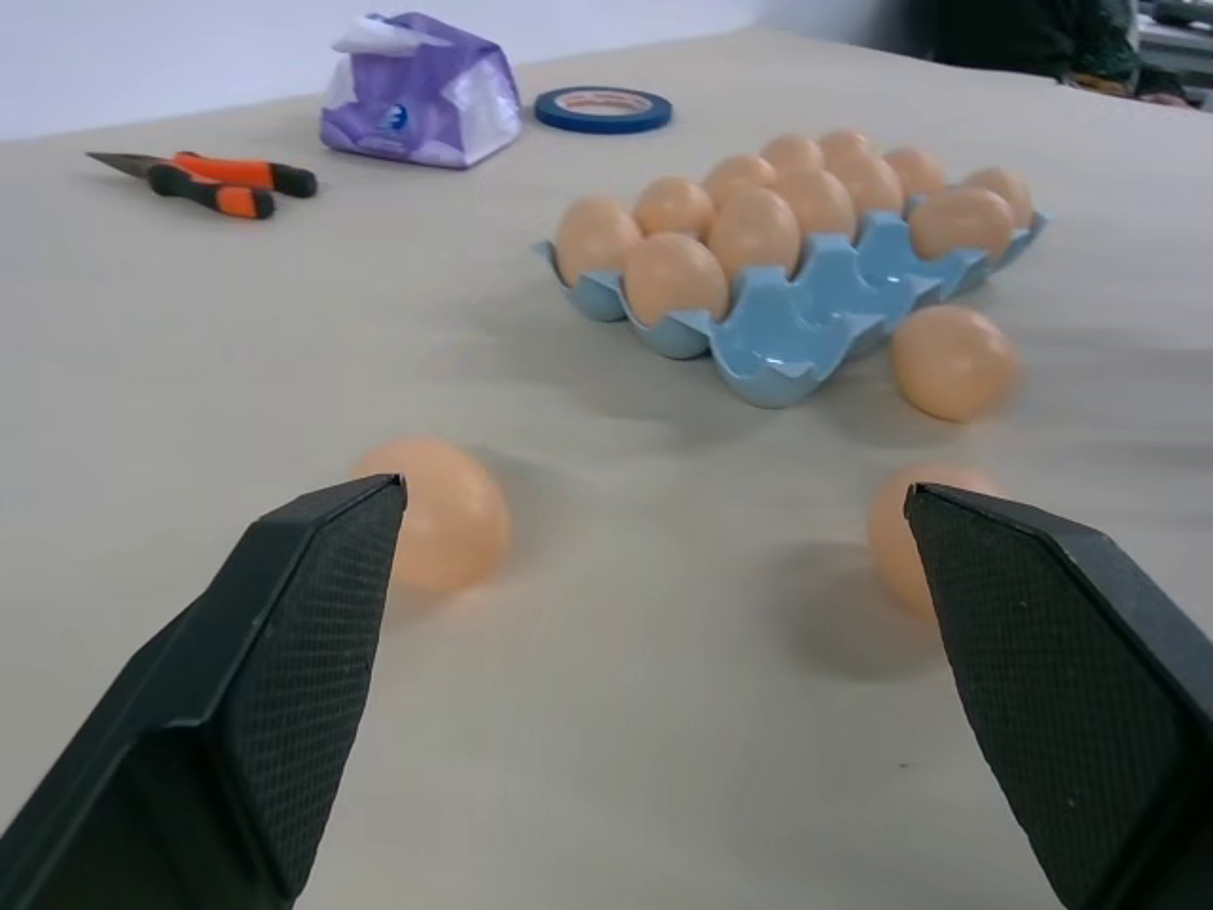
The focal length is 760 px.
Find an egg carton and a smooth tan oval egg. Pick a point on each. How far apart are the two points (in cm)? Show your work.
Egg carton: at (789, 330), depth ≈ 28.1 cm
Smooth tan oval egg: at (671, 273), depth ≈ 27.6 cm
Gap in the image plane ≈ 4.9 cm
Depth gap = 28.1 - 27.6 = 0.5 cm
Total distance = sqrt(gap in the image plane^2 + depth gap^2) = sqrt(4.9^2 + 0.5^2) = 4.9 cm
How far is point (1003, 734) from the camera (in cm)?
7.9
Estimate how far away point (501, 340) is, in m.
0.32
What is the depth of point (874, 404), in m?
0.28
